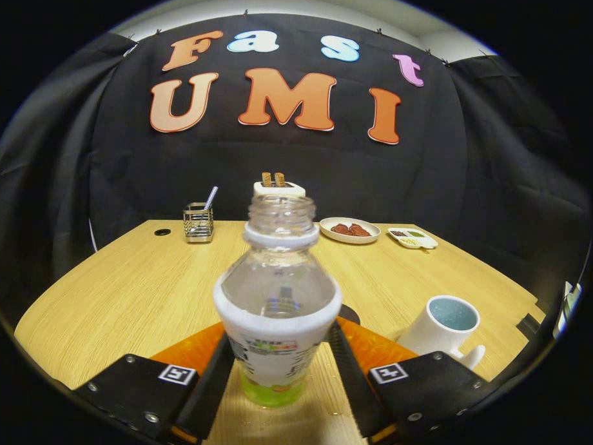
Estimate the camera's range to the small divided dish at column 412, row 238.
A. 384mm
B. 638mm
B
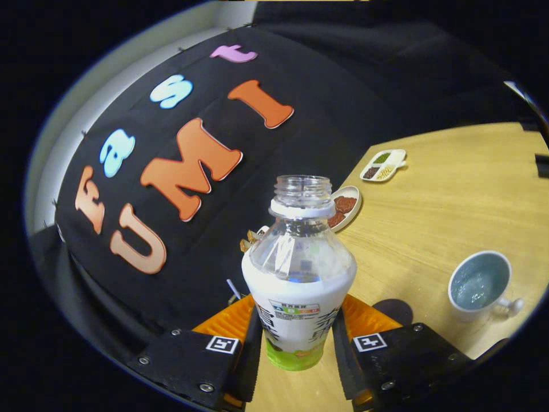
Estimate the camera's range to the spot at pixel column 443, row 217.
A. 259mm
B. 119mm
A
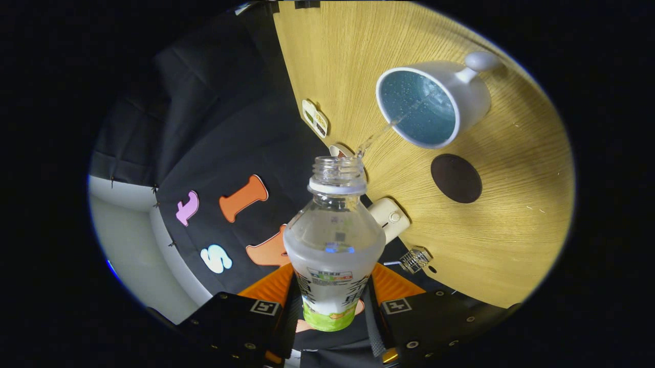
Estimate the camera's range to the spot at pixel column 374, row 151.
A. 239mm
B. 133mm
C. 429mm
C
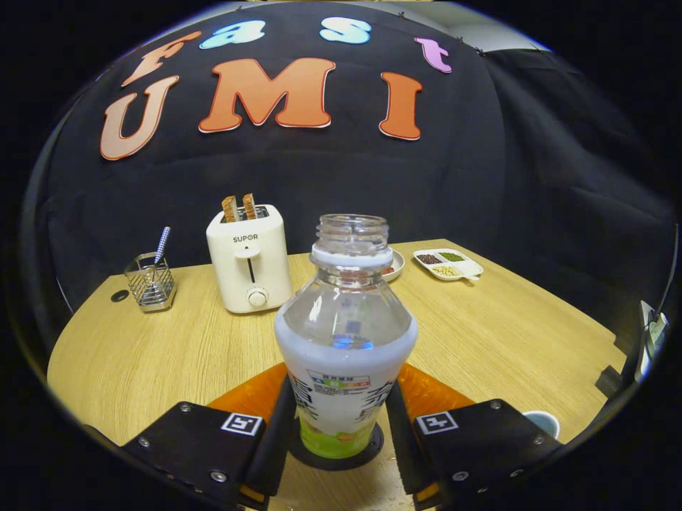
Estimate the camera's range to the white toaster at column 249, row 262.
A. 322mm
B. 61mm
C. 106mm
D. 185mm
A
